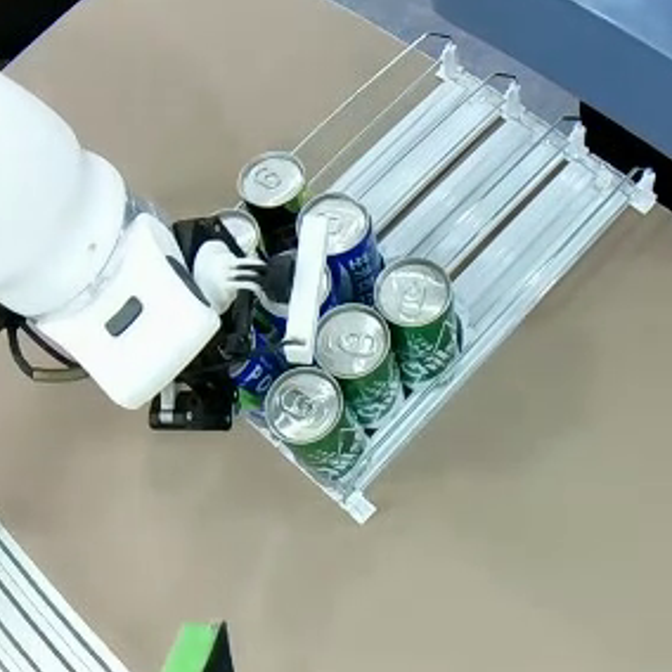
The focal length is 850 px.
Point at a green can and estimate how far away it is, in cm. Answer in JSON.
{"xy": [351, 349], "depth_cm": 55.0}
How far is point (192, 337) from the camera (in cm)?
39.4
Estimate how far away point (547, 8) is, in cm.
45.6
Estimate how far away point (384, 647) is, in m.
0.626
